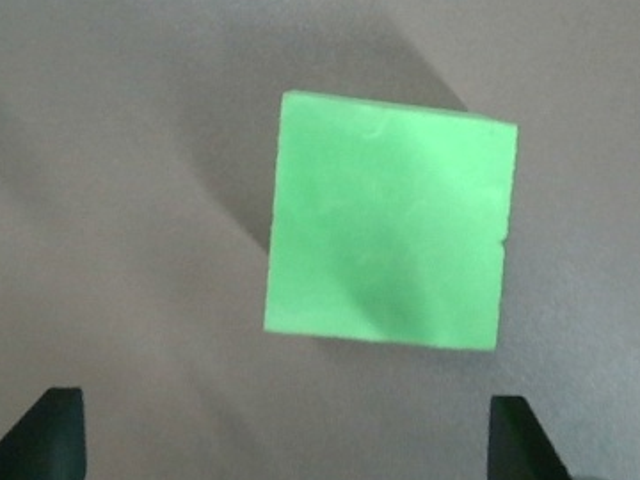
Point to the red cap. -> Not in frame.
